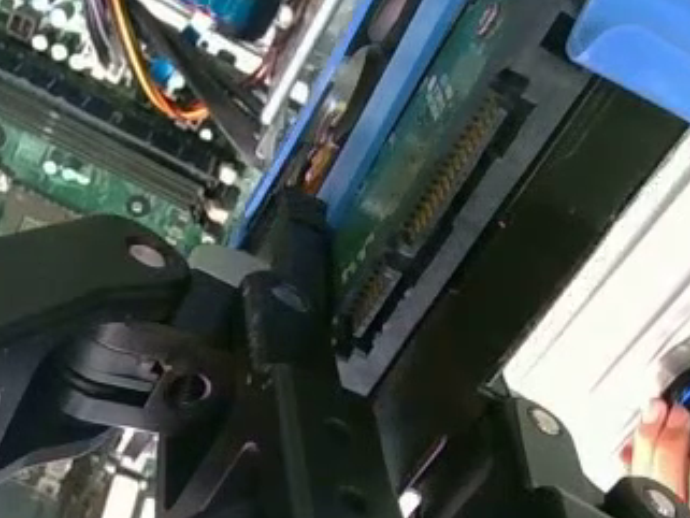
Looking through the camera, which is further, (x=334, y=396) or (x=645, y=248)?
(x=645, y=248)

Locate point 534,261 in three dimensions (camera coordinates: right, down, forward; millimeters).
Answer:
(25, 0, 115)

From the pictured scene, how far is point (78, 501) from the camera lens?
0.460 meters

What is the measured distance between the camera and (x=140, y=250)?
110 millimetres

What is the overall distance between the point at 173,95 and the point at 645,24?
29.2 centimetres

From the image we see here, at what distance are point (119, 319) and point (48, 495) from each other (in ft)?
1.322

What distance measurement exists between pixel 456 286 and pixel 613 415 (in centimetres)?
42.9

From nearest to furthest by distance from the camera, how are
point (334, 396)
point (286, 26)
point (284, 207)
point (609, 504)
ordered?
point (334, 396)
point (609, 504)
point (284, 207)
point (286, 26)

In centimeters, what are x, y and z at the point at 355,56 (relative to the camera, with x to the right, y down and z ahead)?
(0.2, -3.9, 17.1)

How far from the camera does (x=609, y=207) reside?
0.111 metres

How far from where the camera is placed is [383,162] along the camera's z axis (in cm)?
13.6

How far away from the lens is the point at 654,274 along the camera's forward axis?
1.531ft

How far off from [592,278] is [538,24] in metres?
0.380

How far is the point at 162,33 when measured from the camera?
1.093ft

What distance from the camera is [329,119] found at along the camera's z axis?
0.561 ft

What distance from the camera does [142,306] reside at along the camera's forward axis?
4.02 inches

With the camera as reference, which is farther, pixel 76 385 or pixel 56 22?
pixel 56 22

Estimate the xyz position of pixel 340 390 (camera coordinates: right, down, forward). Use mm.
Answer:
(-1, 15, 95)

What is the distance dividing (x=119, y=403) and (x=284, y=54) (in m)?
0.228

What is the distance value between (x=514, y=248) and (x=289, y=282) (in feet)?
0.101

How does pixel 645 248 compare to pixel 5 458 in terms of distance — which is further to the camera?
pixel 645 248

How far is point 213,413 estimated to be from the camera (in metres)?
0.107

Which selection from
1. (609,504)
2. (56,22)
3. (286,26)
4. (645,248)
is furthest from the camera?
(645,248)
